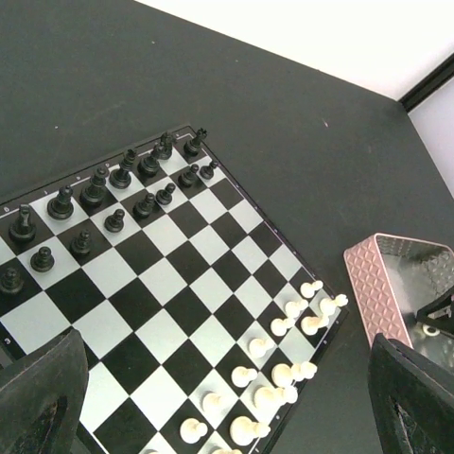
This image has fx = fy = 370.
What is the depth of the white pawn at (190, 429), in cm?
25.2
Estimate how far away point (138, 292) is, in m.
0.296
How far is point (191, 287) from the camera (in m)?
0.322
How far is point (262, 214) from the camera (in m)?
0.410
